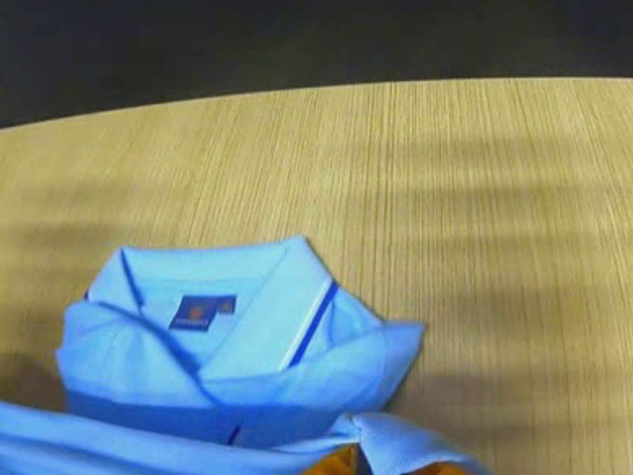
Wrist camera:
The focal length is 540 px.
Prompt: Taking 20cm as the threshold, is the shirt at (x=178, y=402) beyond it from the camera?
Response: Yep.

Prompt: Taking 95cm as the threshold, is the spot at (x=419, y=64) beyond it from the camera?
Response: Nope.

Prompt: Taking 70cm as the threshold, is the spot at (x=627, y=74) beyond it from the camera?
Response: Nope.

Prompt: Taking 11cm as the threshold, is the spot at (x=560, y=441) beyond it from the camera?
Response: Yep.

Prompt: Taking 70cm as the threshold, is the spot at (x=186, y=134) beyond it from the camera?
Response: Nope.

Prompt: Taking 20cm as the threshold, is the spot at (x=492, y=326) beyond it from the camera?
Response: Yep.

